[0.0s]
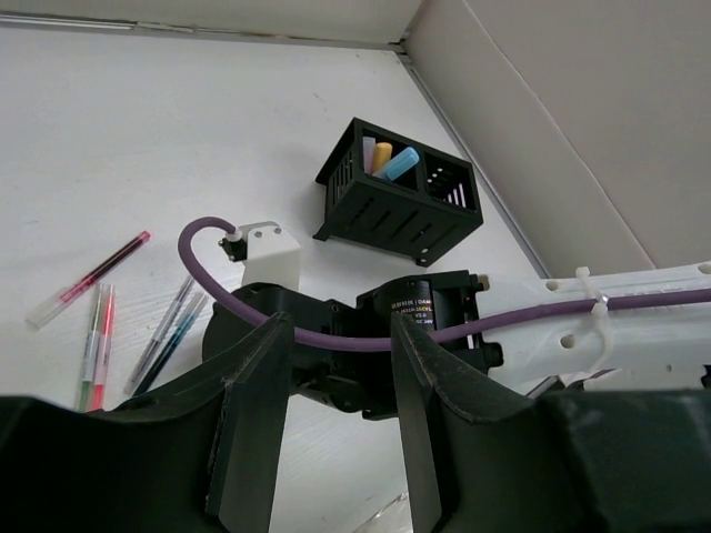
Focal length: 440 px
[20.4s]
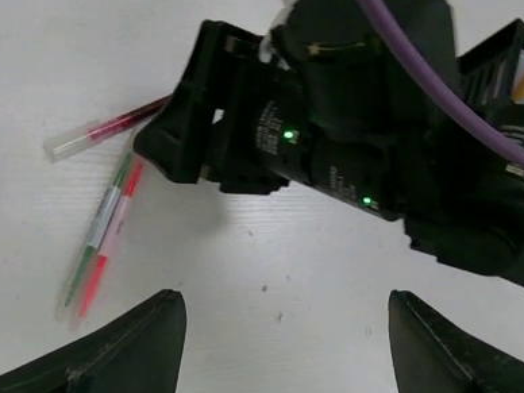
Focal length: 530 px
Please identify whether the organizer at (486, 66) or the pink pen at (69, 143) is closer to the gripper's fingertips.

pink pen

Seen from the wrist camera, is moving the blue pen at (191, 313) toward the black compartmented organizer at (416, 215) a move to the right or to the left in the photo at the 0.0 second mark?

right

